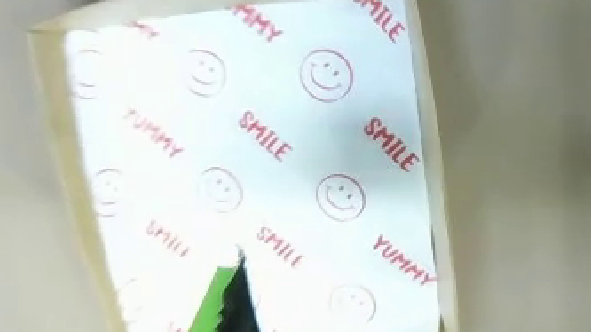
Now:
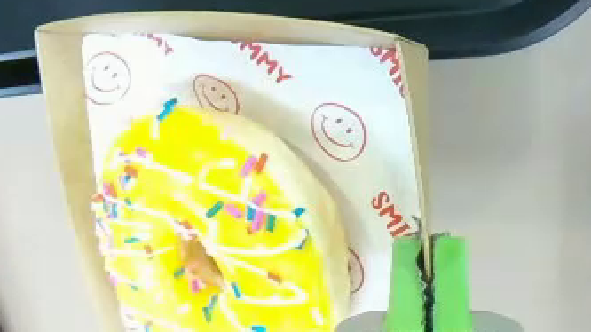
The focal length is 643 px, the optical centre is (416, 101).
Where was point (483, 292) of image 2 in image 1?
[440, 317]
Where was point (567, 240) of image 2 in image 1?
[575, 225]
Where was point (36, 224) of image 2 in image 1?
out of view
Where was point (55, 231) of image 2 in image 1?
out of view
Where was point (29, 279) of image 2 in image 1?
out of view
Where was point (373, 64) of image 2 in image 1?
moved
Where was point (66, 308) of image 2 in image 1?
out of view
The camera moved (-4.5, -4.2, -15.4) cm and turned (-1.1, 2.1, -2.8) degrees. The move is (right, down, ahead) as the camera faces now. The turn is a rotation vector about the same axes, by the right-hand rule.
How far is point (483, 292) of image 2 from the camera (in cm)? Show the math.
Match in image 1: (440, 317)
Lens distortion: too large to triangulate
Depth by eye ≈ 38.5 cm
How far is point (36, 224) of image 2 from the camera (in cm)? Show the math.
Match in image 1: out of view, so can't triangulate
Depth by eye ≈ 41.1 cm
